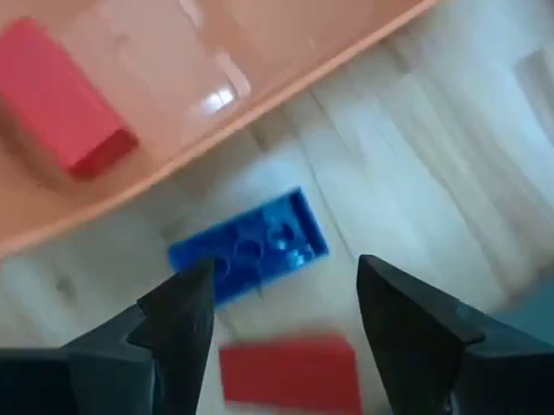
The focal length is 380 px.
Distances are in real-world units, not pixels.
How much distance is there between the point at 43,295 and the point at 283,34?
17.0 centimetres

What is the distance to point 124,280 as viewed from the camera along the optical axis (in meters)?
0.173

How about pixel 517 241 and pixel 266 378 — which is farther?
pixel 517 241

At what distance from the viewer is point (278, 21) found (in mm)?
181

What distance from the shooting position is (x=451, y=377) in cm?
6.5

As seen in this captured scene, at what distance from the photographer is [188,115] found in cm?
17.3

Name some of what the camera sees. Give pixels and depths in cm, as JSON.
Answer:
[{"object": "red block", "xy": [290, 375], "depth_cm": 17.2}, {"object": "blue block", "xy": [249, 247], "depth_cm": 17.2}]

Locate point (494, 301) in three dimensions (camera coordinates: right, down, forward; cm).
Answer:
(11.1, 4.8, 19.8)

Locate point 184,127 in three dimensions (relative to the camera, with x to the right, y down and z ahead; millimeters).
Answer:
(-44, -38, 172)

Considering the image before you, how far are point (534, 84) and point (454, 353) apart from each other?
196mm

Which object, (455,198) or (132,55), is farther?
(455,198)

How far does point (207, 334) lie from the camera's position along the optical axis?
9.2 cm

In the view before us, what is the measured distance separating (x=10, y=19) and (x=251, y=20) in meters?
0.113

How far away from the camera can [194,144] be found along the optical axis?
0.172 meters

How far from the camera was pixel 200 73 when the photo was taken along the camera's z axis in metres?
0.175

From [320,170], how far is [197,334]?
121 mm

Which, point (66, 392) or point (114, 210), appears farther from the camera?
point (114, 210)

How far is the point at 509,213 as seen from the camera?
201 mm
